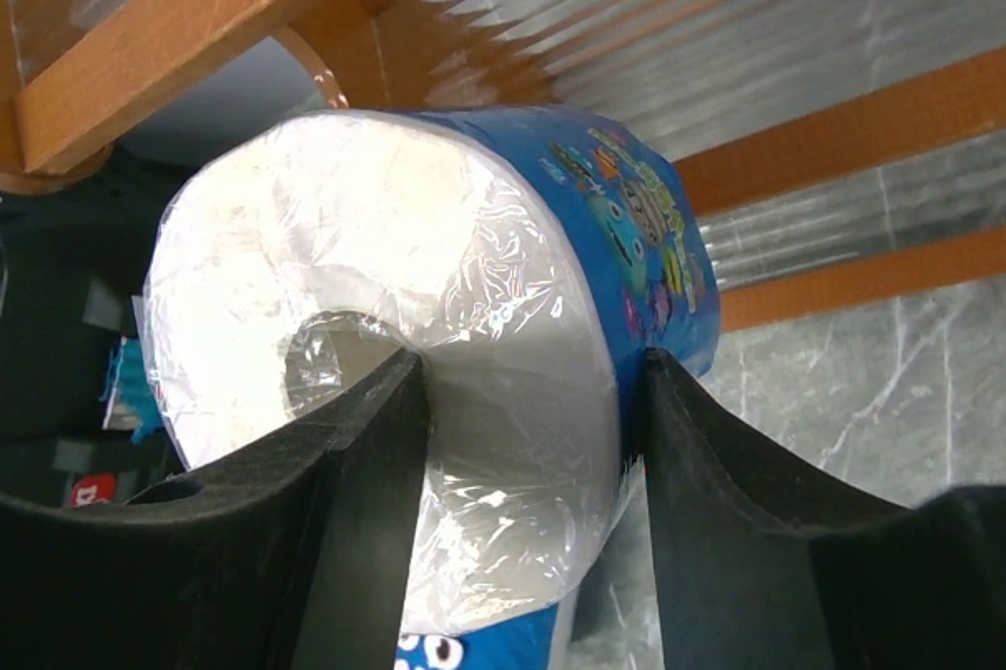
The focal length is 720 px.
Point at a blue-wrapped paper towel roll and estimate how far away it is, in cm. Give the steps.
Position in the image: (474, 236)
Endpoints: (223, 158), (626, 464)
Span in pixels = sqrt((626 - 223)^2 + (464 - 158)^2) = 506 px
Real span ≈ 9.6 cm
Distance = focal length * real span / span in pixels = 720 * 9.6 / 506 = 13.7 cm
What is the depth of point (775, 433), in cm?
37.5
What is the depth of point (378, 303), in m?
0.134
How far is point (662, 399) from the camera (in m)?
0.112
